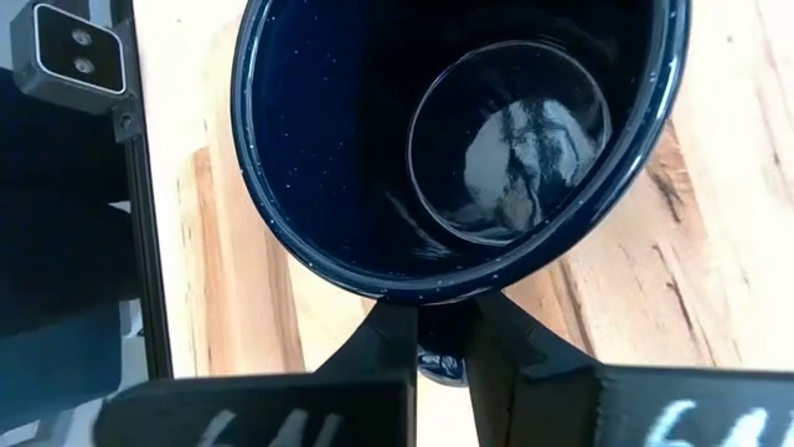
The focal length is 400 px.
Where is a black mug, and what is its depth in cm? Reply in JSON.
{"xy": [448, 122], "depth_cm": 14.6}
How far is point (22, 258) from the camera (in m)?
0.532
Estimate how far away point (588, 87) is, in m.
0.128
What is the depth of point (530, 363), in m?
0.062
